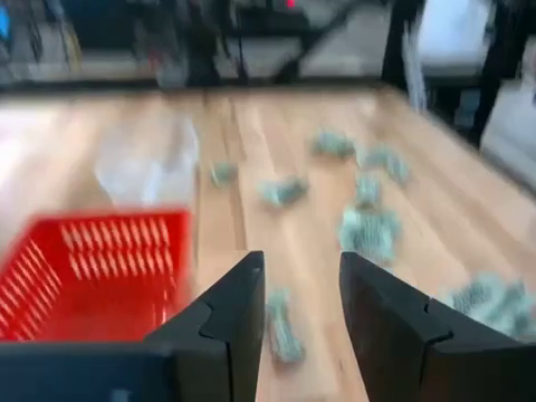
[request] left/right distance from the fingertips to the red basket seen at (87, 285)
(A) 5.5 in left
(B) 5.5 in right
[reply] A
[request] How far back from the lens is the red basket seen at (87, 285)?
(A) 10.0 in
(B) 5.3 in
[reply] A
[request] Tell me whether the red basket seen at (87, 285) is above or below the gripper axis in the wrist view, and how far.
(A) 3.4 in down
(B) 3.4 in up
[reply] A
